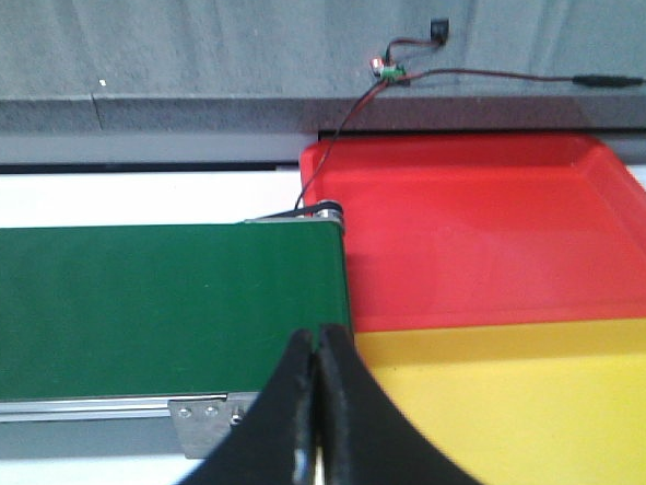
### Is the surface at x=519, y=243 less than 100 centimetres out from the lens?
yes

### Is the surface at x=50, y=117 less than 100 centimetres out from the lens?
yes

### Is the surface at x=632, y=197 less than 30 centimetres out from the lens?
no

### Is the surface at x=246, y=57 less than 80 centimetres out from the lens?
yes

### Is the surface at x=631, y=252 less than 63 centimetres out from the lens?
yes

